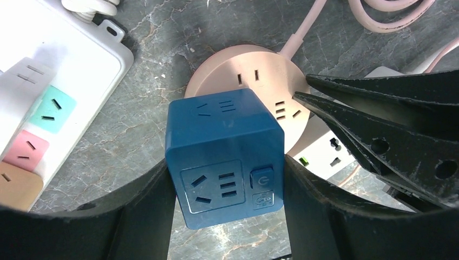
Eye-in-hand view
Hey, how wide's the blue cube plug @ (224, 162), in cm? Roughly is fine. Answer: 6 centimeters.
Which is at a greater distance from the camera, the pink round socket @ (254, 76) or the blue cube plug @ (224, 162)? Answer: The pink round socket.
